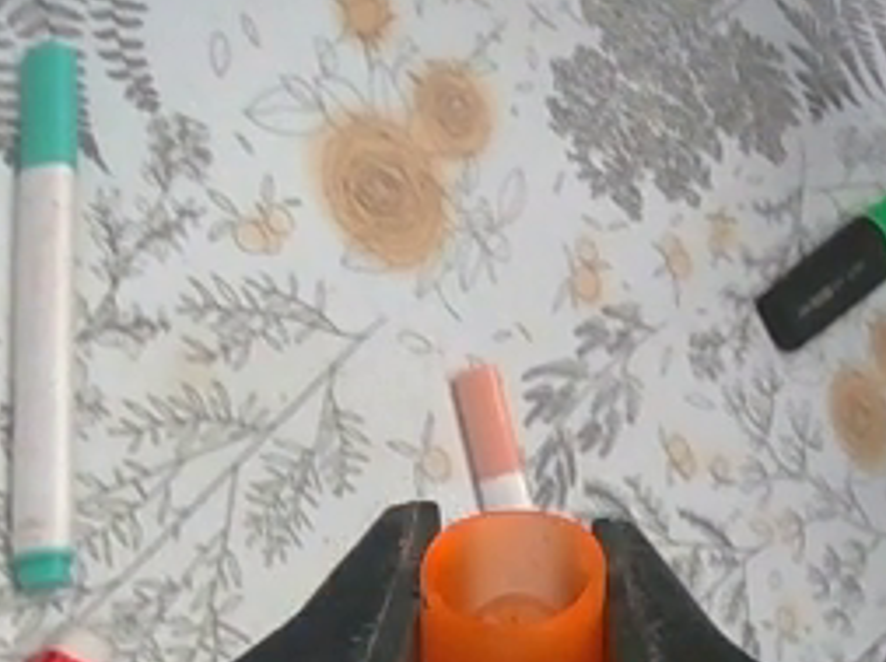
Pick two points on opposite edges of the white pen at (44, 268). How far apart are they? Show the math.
Actual size ~ 12.4 cm
Edge pixels: (42, 590), (46, 43)
Size in the image = sqrt((46 - 42)**2 + (590 - 43)**2) = 547 px
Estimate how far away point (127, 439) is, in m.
0.310
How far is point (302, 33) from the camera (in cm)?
37.5
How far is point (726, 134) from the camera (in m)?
0.499
